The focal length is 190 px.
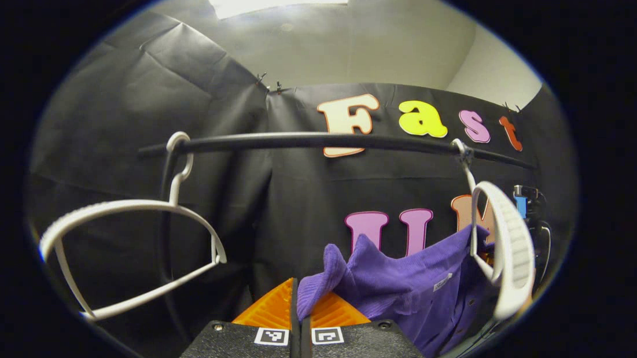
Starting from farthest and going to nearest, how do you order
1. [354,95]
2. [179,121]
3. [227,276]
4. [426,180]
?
[354,95]
[426,180]
[227,276]
[179,121]

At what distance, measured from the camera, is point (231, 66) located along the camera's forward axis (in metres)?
0.57

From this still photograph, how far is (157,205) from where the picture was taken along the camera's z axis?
11.0 centimetres

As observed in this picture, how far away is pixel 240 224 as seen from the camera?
19.27 inches

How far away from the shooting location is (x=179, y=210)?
0.15m

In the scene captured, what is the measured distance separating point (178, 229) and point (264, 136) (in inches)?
12.29

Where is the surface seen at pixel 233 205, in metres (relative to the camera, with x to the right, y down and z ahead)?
(-0.241, 0.084, 0.480)

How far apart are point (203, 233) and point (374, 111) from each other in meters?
0.81

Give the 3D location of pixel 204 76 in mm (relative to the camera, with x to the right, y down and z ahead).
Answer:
(-349, -390, 422)

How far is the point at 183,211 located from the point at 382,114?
808 millimetres

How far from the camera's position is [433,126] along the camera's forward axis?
673 millimetres

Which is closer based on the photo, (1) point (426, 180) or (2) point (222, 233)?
(2) point (222, 233)

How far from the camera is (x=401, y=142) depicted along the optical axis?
7.33 inches

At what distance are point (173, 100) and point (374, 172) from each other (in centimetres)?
66.6

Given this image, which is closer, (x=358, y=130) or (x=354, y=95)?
(x=358, y=130)

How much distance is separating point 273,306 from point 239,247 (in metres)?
0.47

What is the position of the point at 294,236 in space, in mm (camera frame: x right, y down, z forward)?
(-76, 212, 567)

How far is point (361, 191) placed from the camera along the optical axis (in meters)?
0.62

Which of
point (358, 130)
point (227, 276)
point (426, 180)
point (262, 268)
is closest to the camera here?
point (227, 276)

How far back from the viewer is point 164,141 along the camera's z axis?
0.954 ft

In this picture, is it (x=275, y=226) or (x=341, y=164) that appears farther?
(x=341, y=164)

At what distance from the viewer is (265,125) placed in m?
0.78

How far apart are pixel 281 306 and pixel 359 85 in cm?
103.8
